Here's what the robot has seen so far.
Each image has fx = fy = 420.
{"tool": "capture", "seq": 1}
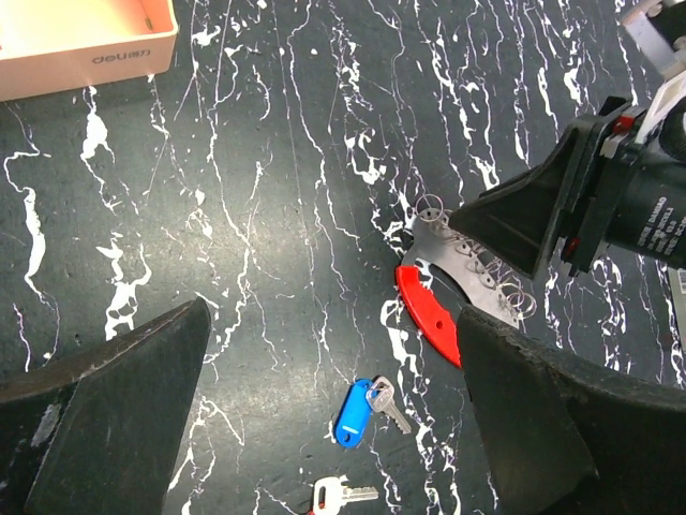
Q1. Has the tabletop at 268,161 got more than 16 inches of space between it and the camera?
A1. No

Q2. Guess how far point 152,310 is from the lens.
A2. 9.9 inches

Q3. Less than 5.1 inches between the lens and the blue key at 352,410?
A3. No

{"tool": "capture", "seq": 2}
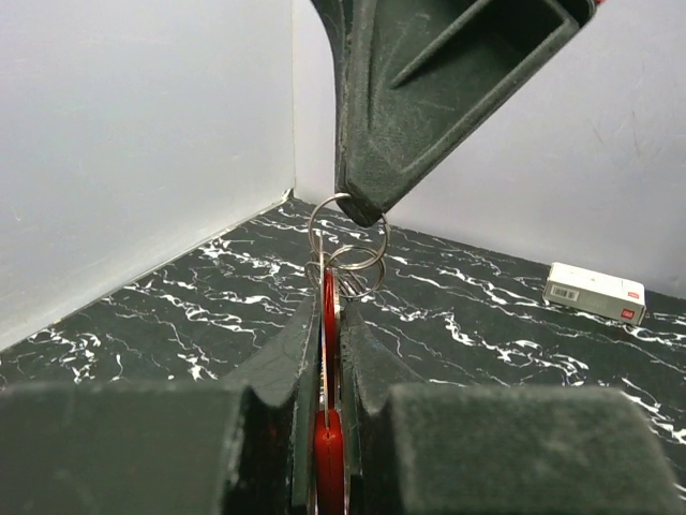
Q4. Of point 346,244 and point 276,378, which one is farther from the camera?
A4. Point 346,244

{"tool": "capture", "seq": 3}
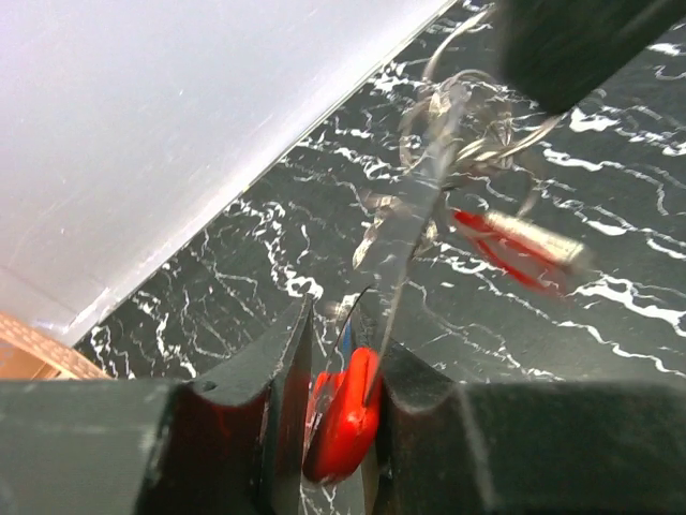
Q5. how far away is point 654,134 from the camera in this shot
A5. 14.5 inches

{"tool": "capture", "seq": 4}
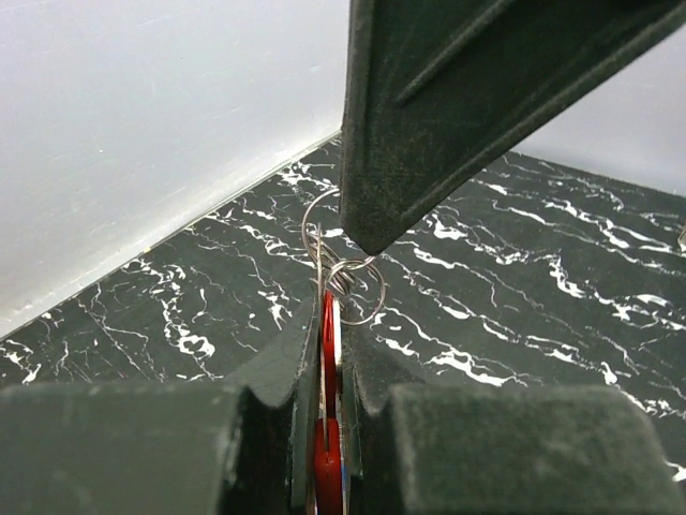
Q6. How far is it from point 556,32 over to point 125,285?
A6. 20.1 inches

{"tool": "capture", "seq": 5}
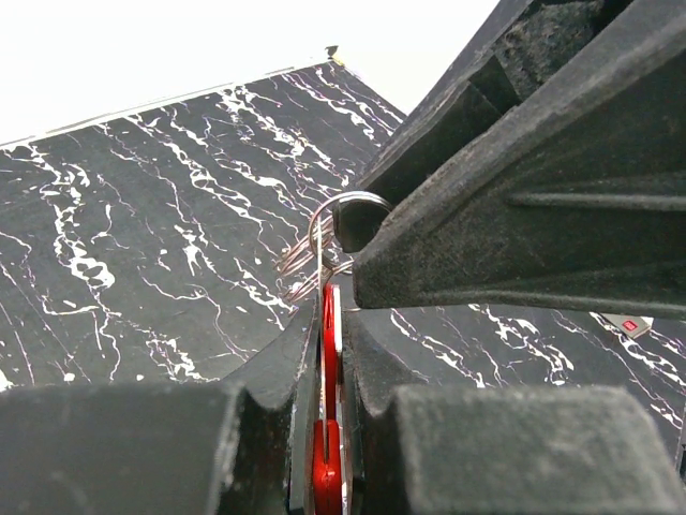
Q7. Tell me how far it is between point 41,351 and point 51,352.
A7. 0.3 inches

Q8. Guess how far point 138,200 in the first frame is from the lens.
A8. 10.0 inches

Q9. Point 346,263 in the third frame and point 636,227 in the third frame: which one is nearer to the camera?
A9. Point 636,227 in the third frame

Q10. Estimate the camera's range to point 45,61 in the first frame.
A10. 8.2 inches

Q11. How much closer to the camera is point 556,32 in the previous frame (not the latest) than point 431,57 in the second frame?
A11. 1.4 inches

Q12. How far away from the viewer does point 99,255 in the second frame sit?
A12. 22.9 inches

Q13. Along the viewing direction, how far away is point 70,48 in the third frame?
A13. 15.1 inches

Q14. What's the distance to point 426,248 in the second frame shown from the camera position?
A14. 27.7 inches

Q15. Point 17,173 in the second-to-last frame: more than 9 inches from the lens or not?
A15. Yes

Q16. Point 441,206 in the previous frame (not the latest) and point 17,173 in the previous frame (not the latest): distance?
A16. 19.3 inches

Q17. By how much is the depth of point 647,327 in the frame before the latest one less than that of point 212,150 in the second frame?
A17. 12.9 inches

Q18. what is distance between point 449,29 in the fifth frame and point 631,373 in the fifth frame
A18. 21.6 inches

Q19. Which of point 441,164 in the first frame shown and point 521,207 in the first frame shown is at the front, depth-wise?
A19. Point 521,207 in the first frame shown

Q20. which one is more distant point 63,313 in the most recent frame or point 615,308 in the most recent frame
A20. Point 63,313 in the most recent frame

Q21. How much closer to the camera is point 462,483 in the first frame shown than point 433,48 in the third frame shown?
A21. 8.9 inches

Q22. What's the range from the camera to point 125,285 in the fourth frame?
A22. 19.5 inches

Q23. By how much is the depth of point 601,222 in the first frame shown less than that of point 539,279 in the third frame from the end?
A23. 3.8 inches

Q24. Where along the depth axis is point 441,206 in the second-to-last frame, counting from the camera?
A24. 22.1 inches

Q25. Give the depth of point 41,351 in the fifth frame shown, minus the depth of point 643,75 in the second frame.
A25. -8.8 inches

